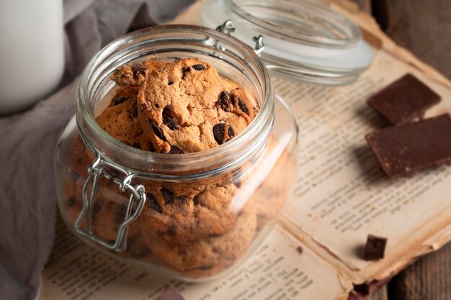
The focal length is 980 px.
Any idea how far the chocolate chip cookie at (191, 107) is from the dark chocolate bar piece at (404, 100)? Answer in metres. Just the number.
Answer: 0.213
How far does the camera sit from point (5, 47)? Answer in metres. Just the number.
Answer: 0.598
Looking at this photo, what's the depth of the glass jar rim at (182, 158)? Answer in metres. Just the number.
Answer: 0.484
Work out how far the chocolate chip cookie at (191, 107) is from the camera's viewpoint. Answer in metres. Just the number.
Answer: 0.501
